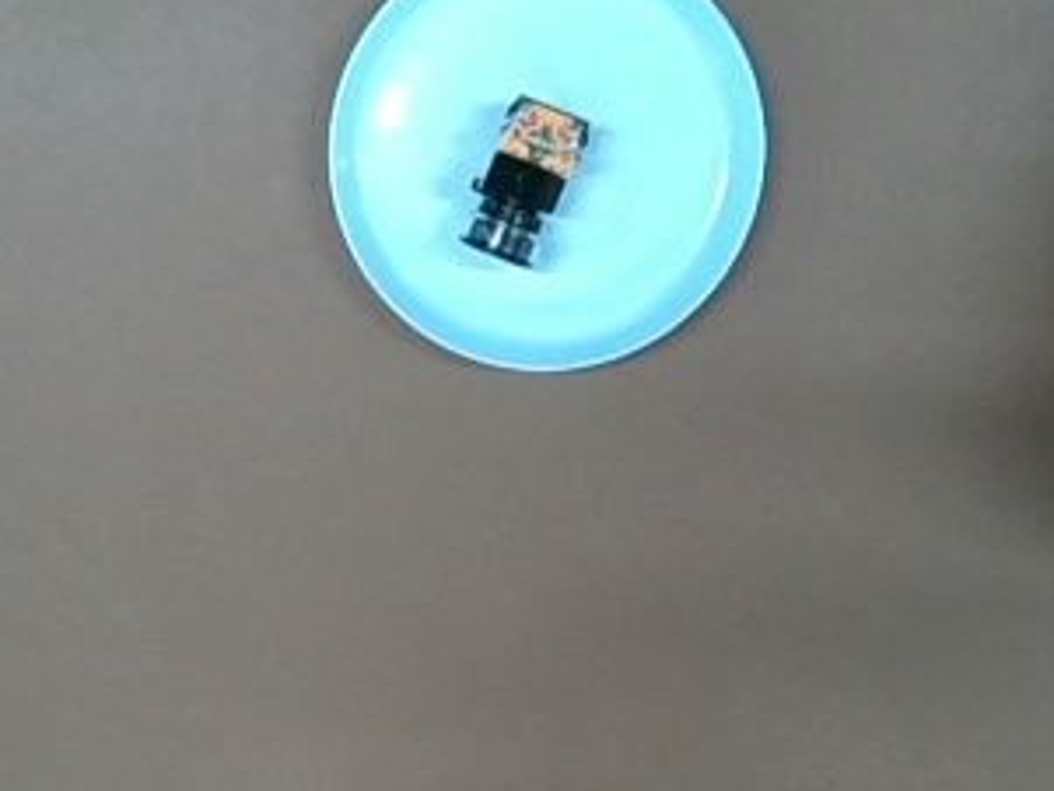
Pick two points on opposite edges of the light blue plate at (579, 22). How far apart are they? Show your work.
Real span: about 18.7 cm
Edges: (330, 150), (765, 150)
Span in the image = 765 - 330 = 435 px
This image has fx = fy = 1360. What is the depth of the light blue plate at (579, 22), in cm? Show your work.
Depth = focal length * real span / span in the image = 1360 * 18.7 / 435 = 58.5 cm
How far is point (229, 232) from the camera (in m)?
0.614
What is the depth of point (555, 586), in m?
0.635
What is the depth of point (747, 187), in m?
0.584
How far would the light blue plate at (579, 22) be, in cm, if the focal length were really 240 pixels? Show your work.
Depth = focal length * real span / span in the image = 240 * 18.7 / 435 = 10.3 cm
